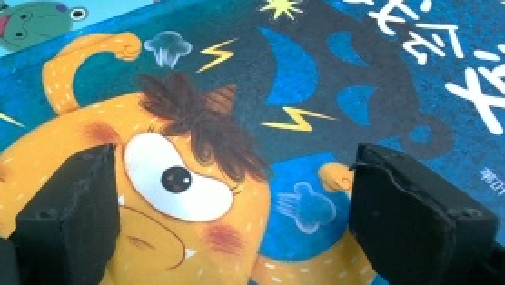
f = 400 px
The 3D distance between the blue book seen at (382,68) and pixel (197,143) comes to 70 mm.
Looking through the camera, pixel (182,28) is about 143 mm away.
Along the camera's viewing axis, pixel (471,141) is 128 mm out.
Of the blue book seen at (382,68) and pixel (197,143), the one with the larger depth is the blue book seen at (382,68).
